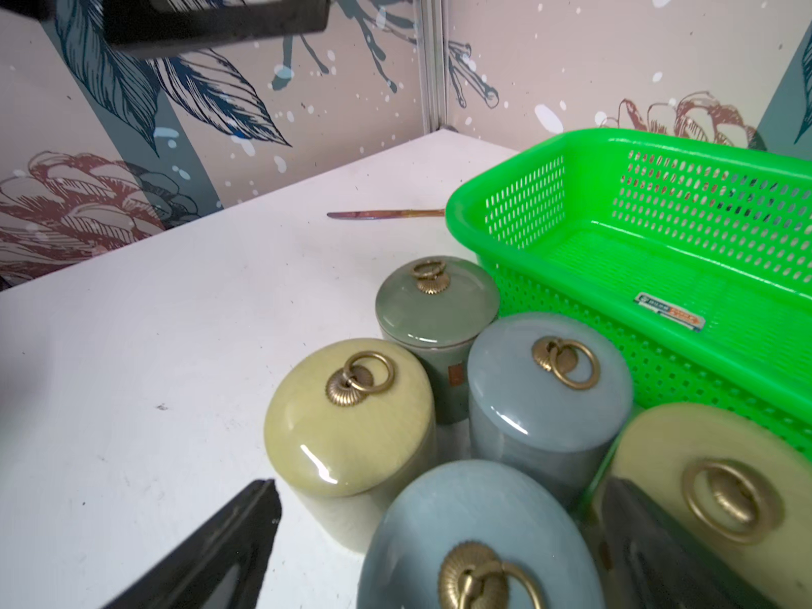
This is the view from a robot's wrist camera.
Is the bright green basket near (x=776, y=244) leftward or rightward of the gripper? right
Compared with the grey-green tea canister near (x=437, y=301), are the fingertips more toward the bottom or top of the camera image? bottom
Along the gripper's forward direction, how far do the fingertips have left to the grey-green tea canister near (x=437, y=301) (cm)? 11.7 cm
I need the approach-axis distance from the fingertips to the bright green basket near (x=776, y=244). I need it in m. 0.237 m
